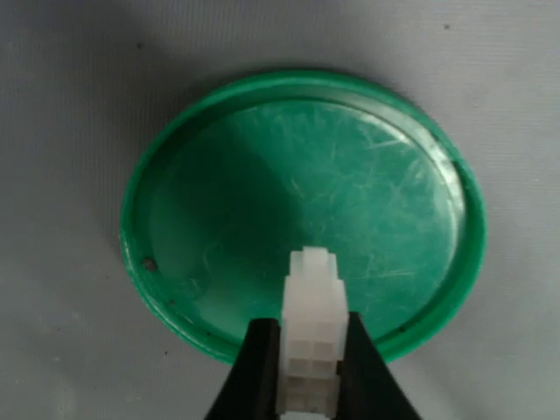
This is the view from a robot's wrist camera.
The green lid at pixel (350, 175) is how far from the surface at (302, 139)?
1.4 cm
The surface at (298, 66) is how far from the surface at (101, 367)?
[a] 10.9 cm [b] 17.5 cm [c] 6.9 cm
a
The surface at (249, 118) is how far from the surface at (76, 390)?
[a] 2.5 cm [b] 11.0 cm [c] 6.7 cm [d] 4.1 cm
b
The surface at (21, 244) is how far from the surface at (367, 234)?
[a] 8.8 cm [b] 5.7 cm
a
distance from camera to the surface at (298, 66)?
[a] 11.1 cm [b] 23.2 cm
a
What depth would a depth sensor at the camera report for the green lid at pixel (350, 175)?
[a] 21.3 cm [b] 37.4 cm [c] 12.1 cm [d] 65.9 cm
c
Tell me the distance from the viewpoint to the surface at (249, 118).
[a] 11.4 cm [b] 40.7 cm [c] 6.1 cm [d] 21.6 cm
a
